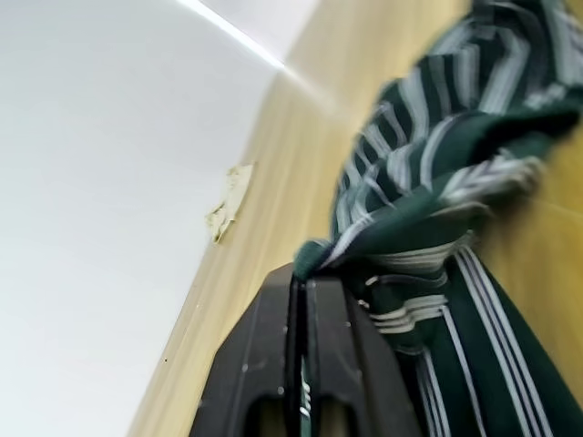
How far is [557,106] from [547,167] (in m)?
0.02

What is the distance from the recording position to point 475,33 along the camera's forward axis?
10.5 cm

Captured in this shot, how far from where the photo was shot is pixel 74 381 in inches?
19.86

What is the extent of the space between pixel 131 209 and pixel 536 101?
2.288ft

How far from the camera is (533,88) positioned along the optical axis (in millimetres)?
86

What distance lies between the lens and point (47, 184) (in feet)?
1.77

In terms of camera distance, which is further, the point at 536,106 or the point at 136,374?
the point at 136,374

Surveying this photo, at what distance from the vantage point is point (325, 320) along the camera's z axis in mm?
61

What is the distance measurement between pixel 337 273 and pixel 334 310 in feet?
0.06

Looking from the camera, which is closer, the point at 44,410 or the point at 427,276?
the point at 427,276

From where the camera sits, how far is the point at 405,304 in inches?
3.54

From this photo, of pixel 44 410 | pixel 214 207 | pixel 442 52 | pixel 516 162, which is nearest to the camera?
pixel 516 162

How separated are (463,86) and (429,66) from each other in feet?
0.06

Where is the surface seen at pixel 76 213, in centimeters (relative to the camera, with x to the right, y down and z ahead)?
(-44.5, -4.7, 56.2)

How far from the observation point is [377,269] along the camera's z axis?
0.09 meters

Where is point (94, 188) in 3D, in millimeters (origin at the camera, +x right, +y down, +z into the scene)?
(-428, -101, 587)

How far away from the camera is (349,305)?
6.5cm

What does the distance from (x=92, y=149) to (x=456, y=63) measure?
0.71m

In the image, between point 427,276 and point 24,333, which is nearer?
point 427,276

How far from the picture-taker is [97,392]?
1.720 feet

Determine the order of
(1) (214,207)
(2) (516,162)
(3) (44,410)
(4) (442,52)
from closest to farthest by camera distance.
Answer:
(2) (516,162) < (4) (442,52) < (3) (44,410) < (1) (214,207)

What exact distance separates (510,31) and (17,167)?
73.6 centimetres

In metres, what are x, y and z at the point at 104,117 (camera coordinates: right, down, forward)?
(-0.433, -0.269, 0.625)
